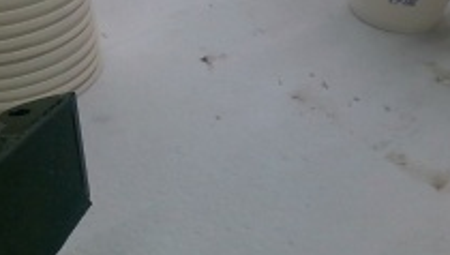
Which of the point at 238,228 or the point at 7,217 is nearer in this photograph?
the point at 7,217

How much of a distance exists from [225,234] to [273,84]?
8.5 cm

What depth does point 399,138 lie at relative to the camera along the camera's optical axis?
0.603 ft

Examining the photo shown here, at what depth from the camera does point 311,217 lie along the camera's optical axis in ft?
0.500

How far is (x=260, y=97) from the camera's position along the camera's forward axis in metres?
0.203

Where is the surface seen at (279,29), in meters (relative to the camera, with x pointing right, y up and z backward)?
(0.030, 0.054, -0.252)

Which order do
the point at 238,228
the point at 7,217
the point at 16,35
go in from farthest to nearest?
the point at 16,35, the point at 238,228, the point at 7,217

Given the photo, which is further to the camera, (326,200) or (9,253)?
(326,200)

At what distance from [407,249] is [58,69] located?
0.147 m

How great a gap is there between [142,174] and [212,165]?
25 millimetres

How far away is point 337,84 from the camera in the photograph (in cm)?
21.2

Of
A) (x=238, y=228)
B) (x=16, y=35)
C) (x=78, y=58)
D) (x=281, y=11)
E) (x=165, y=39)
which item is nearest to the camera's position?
(x=238, y=228)

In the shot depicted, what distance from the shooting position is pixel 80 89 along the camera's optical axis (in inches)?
8.00

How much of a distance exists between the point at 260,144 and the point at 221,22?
0.101 metres

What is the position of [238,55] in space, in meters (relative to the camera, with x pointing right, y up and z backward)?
(0.007, 0.037, -0.231)

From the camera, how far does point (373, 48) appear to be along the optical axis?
239mm

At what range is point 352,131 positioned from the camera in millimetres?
187

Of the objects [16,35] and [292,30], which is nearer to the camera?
[16,35]

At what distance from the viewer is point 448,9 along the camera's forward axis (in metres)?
0.278

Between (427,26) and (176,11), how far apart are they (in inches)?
5.63

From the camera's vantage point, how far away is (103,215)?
0.500 feet

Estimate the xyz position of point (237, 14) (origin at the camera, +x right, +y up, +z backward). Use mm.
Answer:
(7, 65, -264)
